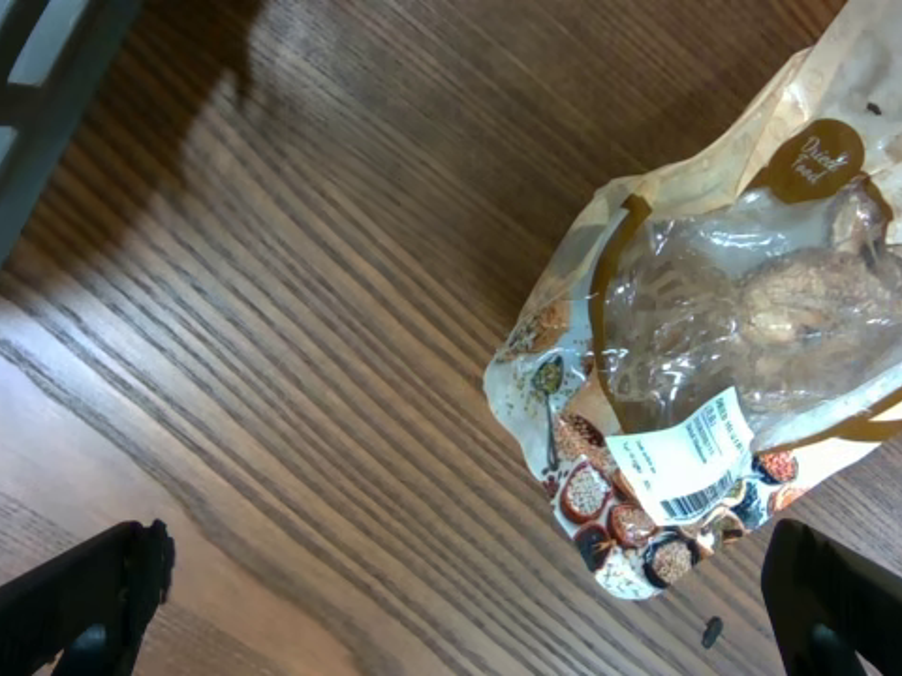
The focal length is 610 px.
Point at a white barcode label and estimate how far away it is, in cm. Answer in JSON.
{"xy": [683, 462], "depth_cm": 17.7}
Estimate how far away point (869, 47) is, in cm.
15.2
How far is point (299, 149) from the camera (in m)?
0.179
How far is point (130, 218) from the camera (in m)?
0.184
